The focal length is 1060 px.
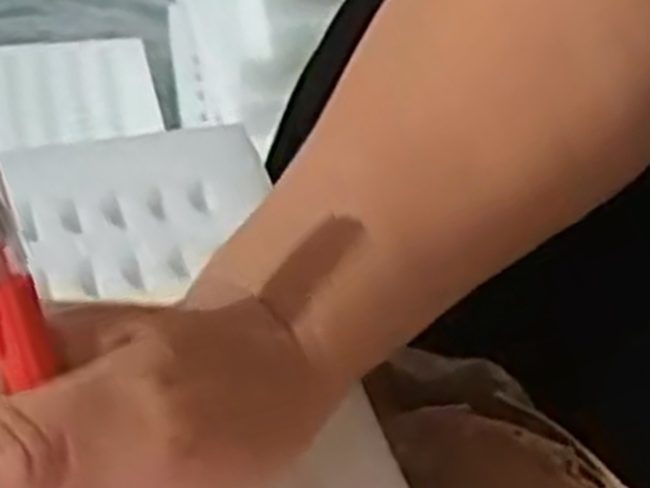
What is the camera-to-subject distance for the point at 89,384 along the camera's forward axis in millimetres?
203

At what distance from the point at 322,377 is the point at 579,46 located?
120 mm

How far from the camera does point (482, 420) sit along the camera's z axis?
0.353 metres

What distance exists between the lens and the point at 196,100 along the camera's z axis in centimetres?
104.6

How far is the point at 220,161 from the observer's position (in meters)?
0.385

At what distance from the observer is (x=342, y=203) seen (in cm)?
27.5

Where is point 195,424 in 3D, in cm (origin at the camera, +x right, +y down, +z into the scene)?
(-2.6, 3.6, 20.7)

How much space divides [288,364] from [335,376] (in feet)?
0.062

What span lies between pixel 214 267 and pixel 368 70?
81mm

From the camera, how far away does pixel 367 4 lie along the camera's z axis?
0.447 m

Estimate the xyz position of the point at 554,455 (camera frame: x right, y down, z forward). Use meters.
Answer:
(0.074, 0.068, 0.343)

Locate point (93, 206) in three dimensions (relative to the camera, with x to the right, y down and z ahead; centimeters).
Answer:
(-7.9, -1.3, 36.3)

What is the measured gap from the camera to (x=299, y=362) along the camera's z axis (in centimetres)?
25.1

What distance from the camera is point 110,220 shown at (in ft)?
1.177

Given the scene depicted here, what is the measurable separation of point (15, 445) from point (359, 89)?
16.5 cm

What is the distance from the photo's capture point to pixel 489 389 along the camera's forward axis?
0.363 meters
